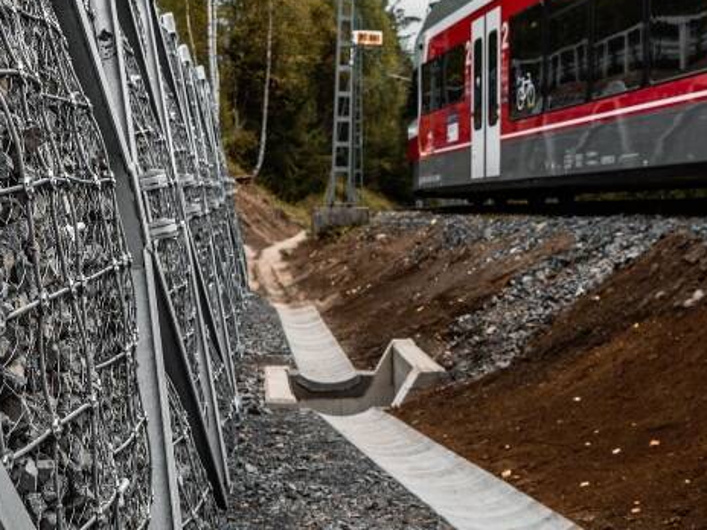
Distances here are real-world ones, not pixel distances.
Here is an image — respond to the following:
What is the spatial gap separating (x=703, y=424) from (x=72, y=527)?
558cm

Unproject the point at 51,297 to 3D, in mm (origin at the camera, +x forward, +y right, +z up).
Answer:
(2592, -720, -79)

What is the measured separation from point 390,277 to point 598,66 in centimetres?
562

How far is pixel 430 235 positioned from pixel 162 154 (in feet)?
39.5

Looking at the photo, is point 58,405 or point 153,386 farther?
point 153,386

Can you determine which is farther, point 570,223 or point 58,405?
point 570,223

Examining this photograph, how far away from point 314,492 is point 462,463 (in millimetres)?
1947

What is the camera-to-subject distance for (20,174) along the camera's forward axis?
2.52 meters

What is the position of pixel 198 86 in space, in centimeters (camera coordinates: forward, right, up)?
(1627, -228, 265)

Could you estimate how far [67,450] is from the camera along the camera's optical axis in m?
2.56

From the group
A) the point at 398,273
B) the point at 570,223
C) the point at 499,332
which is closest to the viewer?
the point at 499,332

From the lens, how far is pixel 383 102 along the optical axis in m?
66.3

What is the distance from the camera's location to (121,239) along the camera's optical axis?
3711mm

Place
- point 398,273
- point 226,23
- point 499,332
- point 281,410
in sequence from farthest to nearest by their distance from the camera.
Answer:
point 226,23 → point 398,273 → point 499,332 → point 281,410

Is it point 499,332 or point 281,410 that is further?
point 499,332

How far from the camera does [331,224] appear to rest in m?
27.4

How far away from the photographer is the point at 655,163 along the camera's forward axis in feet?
38.9

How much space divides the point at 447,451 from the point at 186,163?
2975 mm

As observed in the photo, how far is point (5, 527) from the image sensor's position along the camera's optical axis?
1.83 meters

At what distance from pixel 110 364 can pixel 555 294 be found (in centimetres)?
860

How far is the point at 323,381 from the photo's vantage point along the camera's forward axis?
1266cm

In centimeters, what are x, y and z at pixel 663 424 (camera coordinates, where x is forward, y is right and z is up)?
(765, 198, -103)

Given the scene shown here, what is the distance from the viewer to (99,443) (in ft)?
9.37
